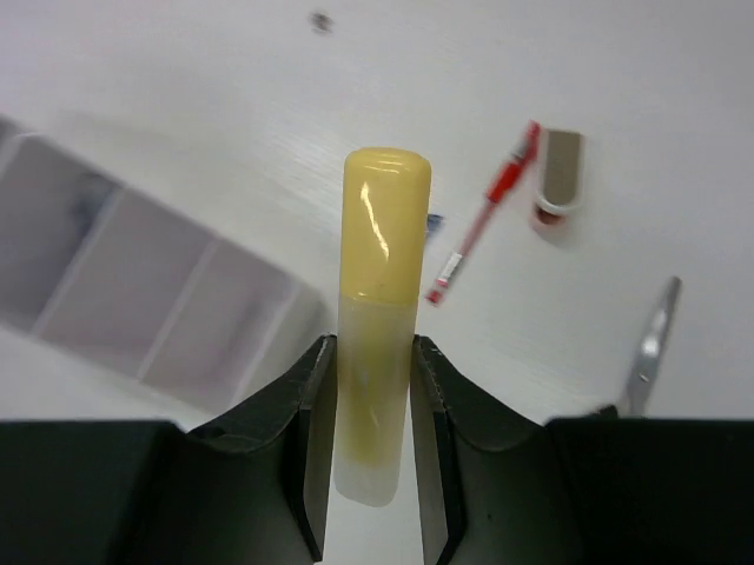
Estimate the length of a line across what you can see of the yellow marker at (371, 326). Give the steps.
Real size ≈ 2.1 cm
Opposite edges: (338, 325), (414, 328)
Apparent size = √((414 − 338)² + (328 − 325)²) = 76 px
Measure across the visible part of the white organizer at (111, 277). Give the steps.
Real size ≈ 9.6 cm
Opposite edges: (86, 357), (168, 210)
Apparent size = √((168 − 86)² + (357 − 210)²) = 168 px
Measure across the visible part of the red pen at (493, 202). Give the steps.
Real size ≈ 14.4 cm
Opposite edges: (432, 301), (540, 128)
Apparent size = √((540 − 432)² + (301 − 128)²) = 204 px
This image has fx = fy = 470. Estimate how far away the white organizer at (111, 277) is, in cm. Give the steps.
Distance from the camera = focal length × real size ÷ apparent size = 470 × 9.6 ÷ 168 = 26.9 cm
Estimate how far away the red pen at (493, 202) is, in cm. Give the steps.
Distance from the camera = focal length × real size ÷ apparent size = 470 × 14.4 ÷ 204 = 33.2 cm
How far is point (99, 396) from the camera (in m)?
0.34
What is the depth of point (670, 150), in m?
0.32
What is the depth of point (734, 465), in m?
0.03
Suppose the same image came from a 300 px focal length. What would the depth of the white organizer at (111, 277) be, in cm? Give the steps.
Distance from the camera = focal length × real size ÷ apparent size = 300 × 9.6 ÷ 168 = 17.1 cm
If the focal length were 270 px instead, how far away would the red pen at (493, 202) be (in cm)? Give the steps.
Distance from the camera = focal length × real size ÷ apparent size = 270 × 14.4 ÷ 204 = 19.1 cm
